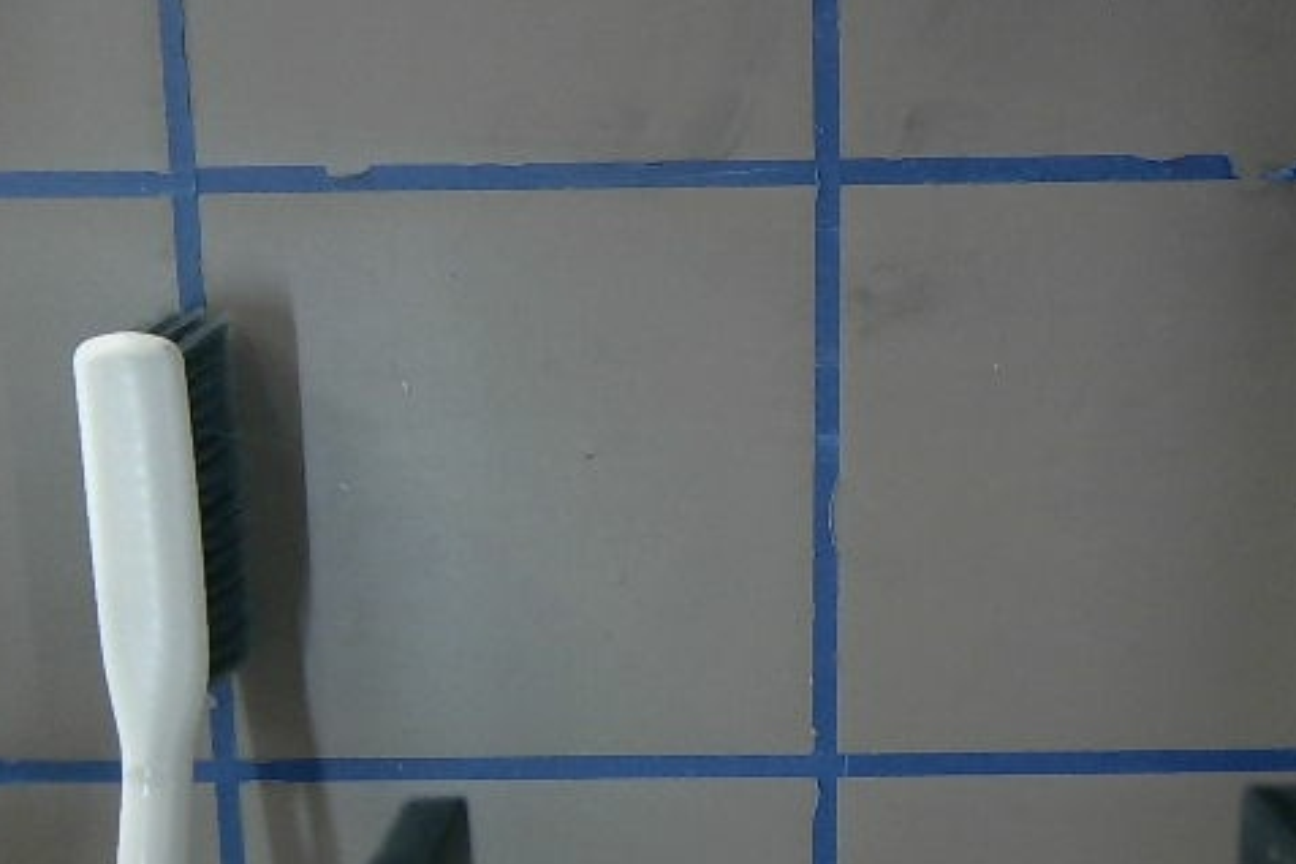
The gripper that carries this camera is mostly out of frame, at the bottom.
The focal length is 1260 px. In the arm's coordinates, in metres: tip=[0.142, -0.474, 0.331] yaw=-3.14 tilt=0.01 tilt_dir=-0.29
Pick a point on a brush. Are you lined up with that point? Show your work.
Brush: pixel (148, 389)
Going straight down, the gripper lands at: (799, 436)
Error right in the picture ≈ -0.224 m
Error up in the picture ≈ 0.028 m
Picture right, in the arm's axes = (cos(yaw), sin(yaw)) = (cos(-3.14), sin(-3.14)) = (-1.000, -0.002)
Picture up, in the arm's axes = (-sin(yaw), cos(yaw)) = (0.002, -1.000)
Move = error right * picture right + error up * picture up = -0.224 * (-1.000, -0.002) + 0.028 * (0.002, -1.000) = (0.224, -0.028) m
Target = tip + move = (0.142, -0.474) + (0.224, -0.028) = (0.366, -0.502) m
Distance to move = sqrt(0.224^2 + (-0.028)^2) = 0.226 m
Lined up (within 0.02 m)? 0.226 >= 0.02, so no
